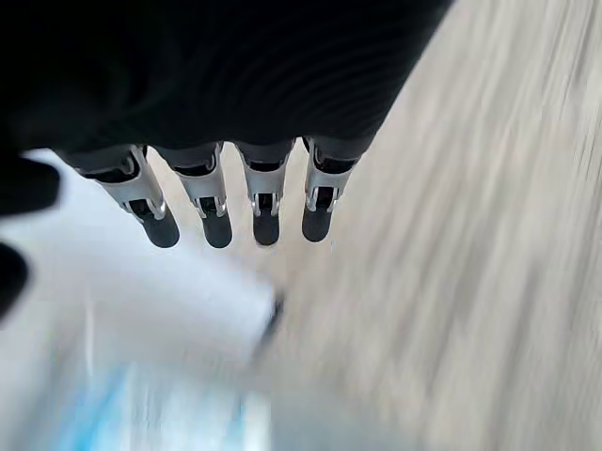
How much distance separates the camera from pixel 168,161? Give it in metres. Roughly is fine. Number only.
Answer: 0.09
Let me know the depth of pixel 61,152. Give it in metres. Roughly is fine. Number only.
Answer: 0.06
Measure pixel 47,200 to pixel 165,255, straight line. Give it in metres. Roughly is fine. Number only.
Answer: 0.13
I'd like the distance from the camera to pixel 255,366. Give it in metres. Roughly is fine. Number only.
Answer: 0.27
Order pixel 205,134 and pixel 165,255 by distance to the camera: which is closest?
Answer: pixel 205,134
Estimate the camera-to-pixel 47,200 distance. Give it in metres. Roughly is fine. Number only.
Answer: 0.08
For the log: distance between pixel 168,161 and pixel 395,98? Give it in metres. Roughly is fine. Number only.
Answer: 0.06
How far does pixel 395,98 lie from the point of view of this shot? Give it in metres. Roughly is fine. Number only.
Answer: 0.06
